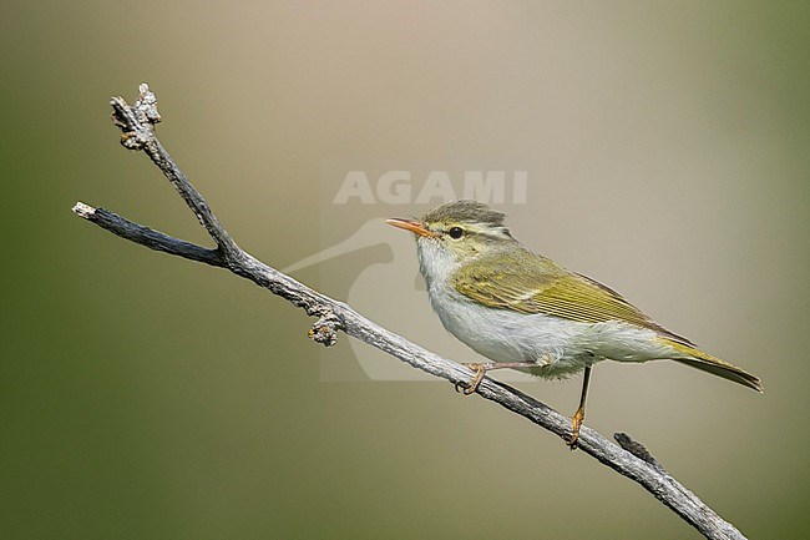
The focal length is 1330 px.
Operator: how far away is the knot on branch seen at [136, 119] from the camera in this shot
Answer in centimetres.
Robot: about 29.2 centimetres
Operator: Would you say the point at [550, 354] lies more than 62 centimetres from where the camera is?
Robot: no
Operator: Does the camera see the point at [408, 296] from a shorter distance than the point at [530, 347]?
Robot: no
Operator: How far apart, point to point, are the knot on branch seen at [136, 119] and the point at [550, 354]? Answer in centimetres.
Robot: about 13.2 centimetres
